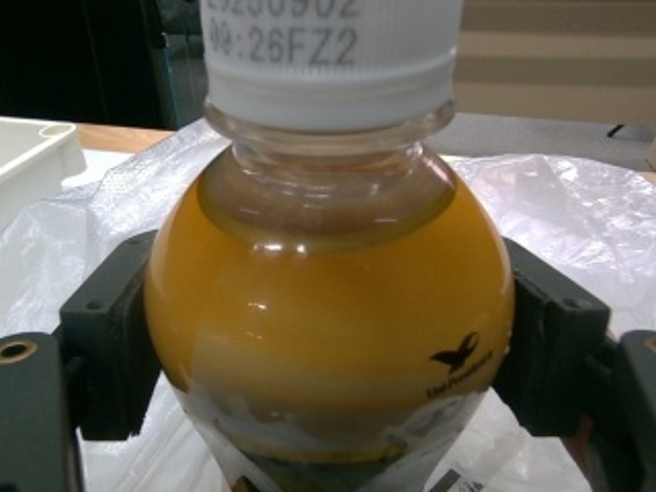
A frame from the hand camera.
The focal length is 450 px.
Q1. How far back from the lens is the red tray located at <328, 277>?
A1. I don't see a red tray.

Q2. Find the juice bottle and give the pixel.
A2. <329, 298>

